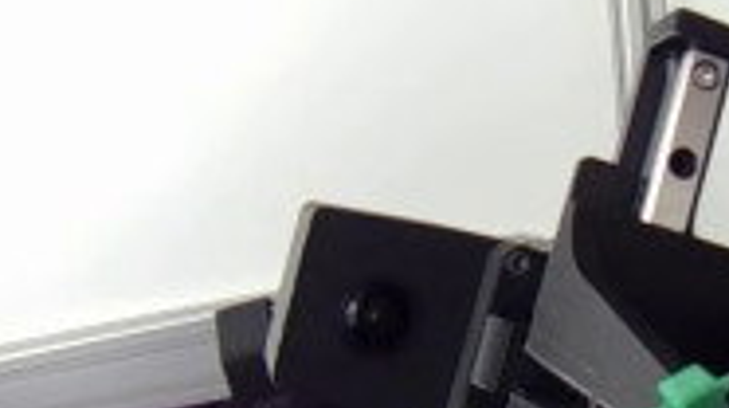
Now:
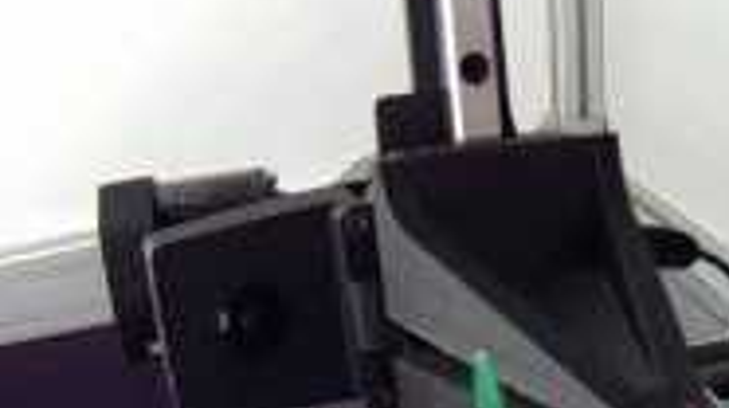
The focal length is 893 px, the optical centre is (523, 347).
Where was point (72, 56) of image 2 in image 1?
[145, 135]
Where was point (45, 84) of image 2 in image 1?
[117, 162]
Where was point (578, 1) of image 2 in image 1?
hidden
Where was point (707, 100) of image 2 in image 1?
out of view
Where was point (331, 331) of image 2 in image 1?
moved
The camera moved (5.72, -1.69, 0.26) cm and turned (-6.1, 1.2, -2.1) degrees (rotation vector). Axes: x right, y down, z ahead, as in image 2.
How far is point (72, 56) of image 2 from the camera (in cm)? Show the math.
Match in image 1: (145, 135)
Lens distortion: too large to triangulate
Depth: about 65.6 cm
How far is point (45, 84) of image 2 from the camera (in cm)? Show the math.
Match in image 1: (117, 162)
Lens distortion: too large to triangulate
Depth: about 65.9 cm
